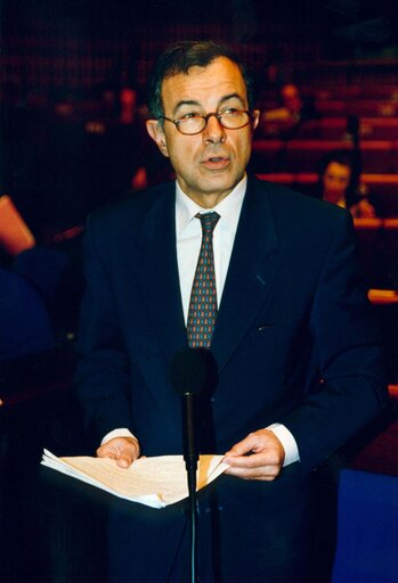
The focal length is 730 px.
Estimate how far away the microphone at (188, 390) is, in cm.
95.5
